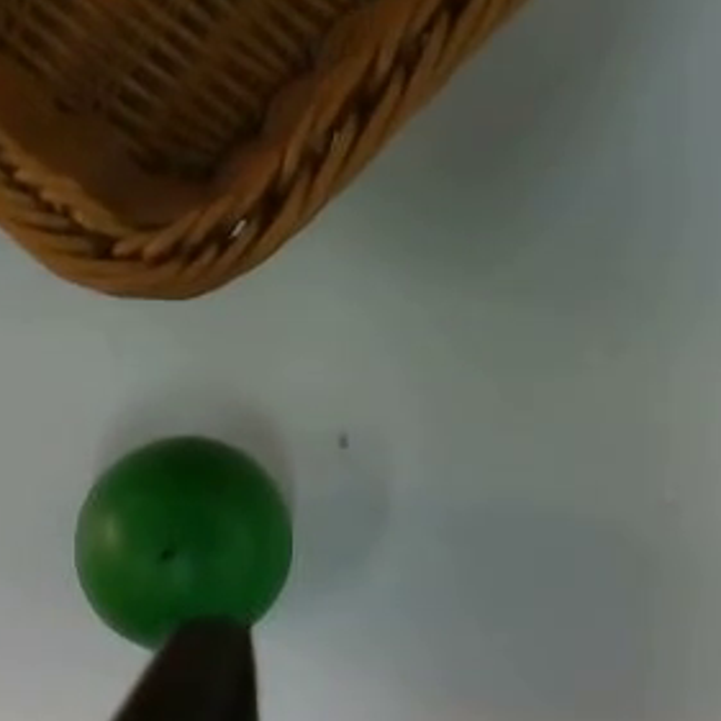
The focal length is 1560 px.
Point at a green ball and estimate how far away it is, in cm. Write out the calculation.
Position in the image: (183, 527)
Opposite edges: (78, 563), (285, 513)
Span in pixels = √((285 − 78)² + (563 − 513)²) = 213 px
Physical span ≈ 4.2 cm
Depth = focal length × physical span ÷ span in pixels = 1560 × 4.2 ÷ 213 = 30.8 cm
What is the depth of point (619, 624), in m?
0.34
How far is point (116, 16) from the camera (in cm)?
34.3
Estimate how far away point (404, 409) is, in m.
0.34
